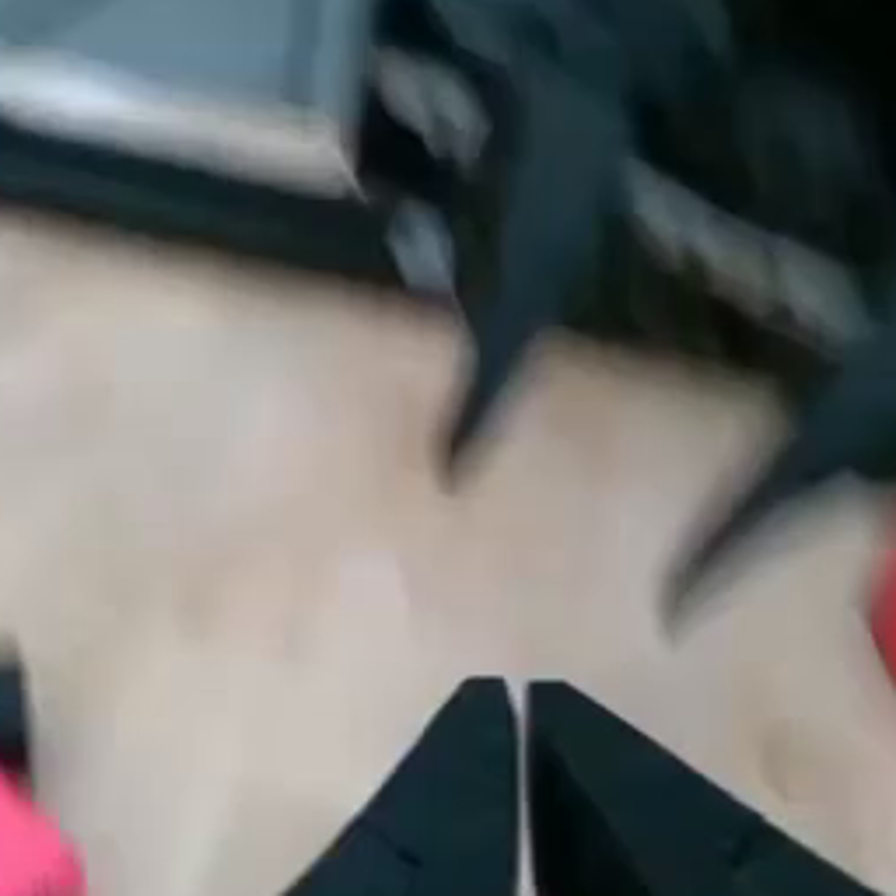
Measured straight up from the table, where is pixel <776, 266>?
Approx. 0.18 meters
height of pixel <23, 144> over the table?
Approx. 0.02 meters
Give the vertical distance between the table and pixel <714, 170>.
Approx. 0.19 meters
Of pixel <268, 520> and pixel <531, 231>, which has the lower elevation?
Pixel <268, 520>
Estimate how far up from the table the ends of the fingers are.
Approx. 0.20 meters
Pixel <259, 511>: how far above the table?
Approx. 0.00 meters
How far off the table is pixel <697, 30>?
Approx. 0.22 meters
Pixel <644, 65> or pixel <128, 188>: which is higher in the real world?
Pixel <644, 65>
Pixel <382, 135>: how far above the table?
Approx. 0.18 meters
